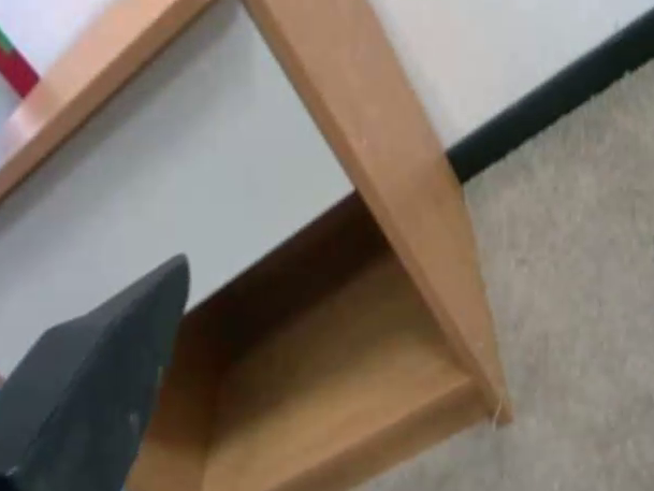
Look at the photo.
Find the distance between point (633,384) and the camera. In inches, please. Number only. 20.1
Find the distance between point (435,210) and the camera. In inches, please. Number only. 23.2
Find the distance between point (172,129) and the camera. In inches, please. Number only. 15.6
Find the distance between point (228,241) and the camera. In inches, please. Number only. 17.9
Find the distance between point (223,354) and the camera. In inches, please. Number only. 32.7
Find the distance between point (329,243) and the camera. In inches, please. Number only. 32.4
